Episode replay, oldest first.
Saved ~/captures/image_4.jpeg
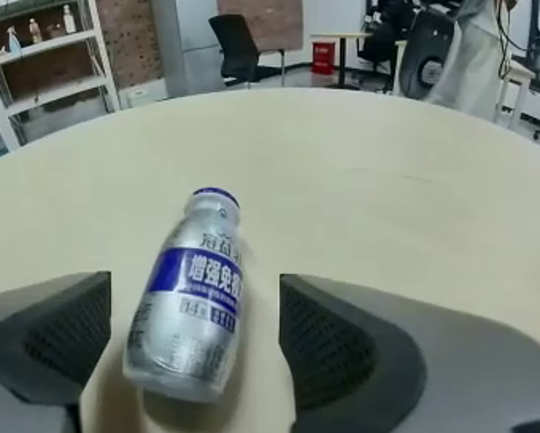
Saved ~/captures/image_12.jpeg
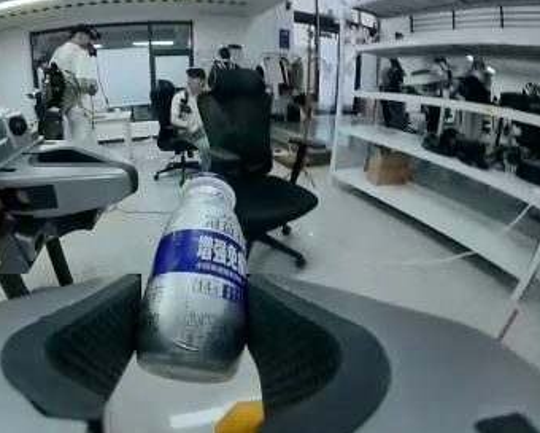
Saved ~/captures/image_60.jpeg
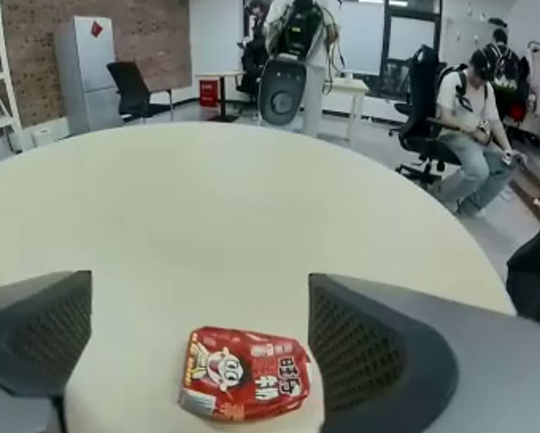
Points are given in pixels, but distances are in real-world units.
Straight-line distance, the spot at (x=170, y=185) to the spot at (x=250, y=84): 4020mm.
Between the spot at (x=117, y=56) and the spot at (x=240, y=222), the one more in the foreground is the spot at (x=240, y=222).
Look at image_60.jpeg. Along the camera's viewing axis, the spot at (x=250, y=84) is 3795mm out.
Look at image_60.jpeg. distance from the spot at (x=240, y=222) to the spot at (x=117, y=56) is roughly 3788mm
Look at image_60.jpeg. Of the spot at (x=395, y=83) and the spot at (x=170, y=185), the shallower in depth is the spot at (x=170, y=185).
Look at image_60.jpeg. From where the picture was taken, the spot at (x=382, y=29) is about 3394mm away.
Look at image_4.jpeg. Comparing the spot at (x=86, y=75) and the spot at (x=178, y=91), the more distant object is the spot at (x=178, y=91).
